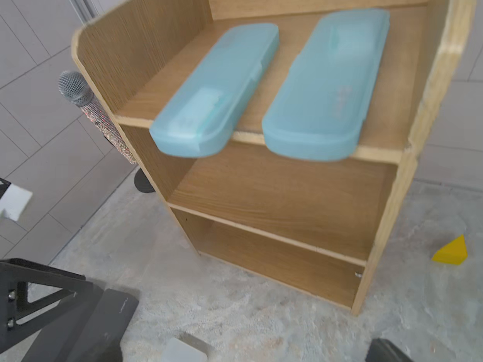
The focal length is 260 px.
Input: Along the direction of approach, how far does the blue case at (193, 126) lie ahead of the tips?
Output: 162 mm.
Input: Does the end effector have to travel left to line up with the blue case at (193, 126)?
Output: Yes.
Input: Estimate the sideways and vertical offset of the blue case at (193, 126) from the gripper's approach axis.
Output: Left by 46 mm / up by 38 mm.
